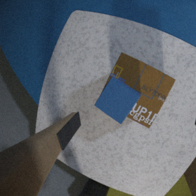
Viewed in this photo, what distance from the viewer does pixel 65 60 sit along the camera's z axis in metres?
0.288

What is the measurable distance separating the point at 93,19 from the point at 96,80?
0.154m

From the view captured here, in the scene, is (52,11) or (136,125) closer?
(136,125)

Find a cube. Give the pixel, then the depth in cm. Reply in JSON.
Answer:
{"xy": [117, 100], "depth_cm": 12.0}

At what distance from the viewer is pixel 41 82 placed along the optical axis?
32.9 cm

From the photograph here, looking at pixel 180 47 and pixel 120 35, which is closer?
pixel 180 47

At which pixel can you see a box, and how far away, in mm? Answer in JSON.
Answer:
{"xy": [145, 85], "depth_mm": 142}

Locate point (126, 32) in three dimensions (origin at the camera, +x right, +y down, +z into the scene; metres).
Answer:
(0.054, -0.142, 0.229)

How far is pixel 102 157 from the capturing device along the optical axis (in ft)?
0.914

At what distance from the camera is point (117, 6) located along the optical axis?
0.232 metres

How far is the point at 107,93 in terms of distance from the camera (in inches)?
4.87

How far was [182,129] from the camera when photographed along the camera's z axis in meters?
0.204

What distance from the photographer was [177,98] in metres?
0.203

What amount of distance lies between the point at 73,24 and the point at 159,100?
10.98 inches

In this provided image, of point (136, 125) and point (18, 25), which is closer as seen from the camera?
point (136, 125)

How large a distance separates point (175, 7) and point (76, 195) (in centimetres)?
73.8

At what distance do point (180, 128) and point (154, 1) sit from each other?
305mm

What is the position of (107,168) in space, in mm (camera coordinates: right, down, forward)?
(16, 183, 278)

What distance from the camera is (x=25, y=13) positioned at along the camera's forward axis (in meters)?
0.359
